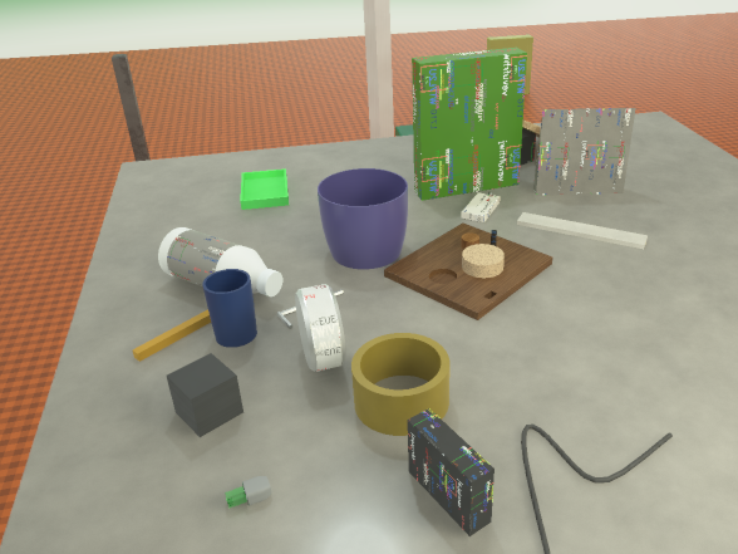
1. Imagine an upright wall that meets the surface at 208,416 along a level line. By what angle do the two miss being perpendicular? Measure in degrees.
90
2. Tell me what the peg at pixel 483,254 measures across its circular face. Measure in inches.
2.0
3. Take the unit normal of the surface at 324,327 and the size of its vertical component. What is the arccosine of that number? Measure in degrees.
54
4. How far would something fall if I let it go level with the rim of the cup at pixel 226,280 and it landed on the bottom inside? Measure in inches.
2.7
